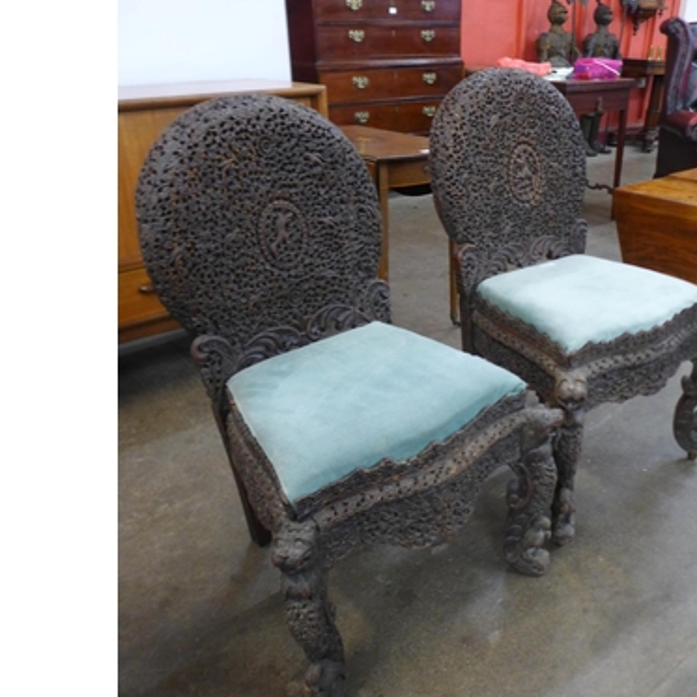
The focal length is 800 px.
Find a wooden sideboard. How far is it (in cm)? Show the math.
Pixel: (129, 161)
Edge pixels: (118, 341), (208, 81)
Size in the image = sqrt((208 - 118)^2 + (341 - 81)^2) = 275 px
Actual size ≈ 67.9 cm
Depth = focal length * actual size / size in the image = 800 * 67.9 / 275 = 197.5 cm
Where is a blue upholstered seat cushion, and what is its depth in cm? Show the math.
Pixel: (363, 402)
Edge pixels: (247, 425), (520, 380)
Size in the image = sqrt((520 - 247)^2 + (425 - 380)^2) = 277 px
Actual size ≈ 43.5 cm
Depth = focal length * actual size / size in the image = 800 * 43.5 / 277 = 125.6 cm
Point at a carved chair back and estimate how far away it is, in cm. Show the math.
Pixel: (260, 223)
Edge pixels: (167, 133), (387, 320)
Size in the image = sqrt((387 - 167)^2 + (320 - 133)^2) = 289 px
Actual size ≈ 49.3 cm
Depth = focal length * actual size / size in the image = 800 * 49.3 / 289 = 136.5 cm
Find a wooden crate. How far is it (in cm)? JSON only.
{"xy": [684, 227], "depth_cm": 263.4}
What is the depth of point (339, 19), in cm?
348.7
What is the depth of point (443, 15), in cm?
388.1
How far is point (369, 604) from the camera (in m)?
1.522
